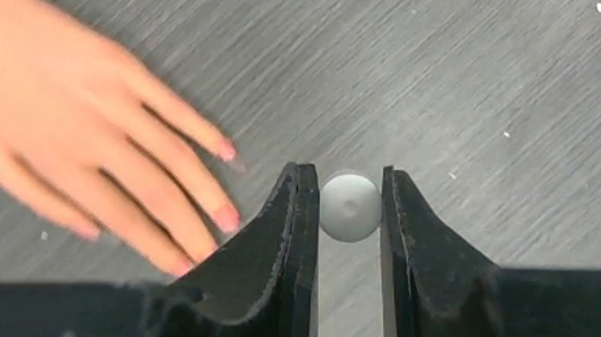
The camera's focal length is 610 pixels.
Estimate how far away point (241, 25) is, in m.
0.30
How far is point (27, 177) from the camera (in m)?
0.28
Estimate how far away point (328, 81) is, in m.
0.30
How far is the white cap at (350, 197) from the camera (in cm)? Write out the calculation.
Actual size ≈ 1.4 cm
Edge pixels: (350, 173), (350, 241)
Size in the image = 241 - 173 = 68 px
Depth = focal length × actual size / size in the image = 610 × 1.4 / 68 = 12.6 cm
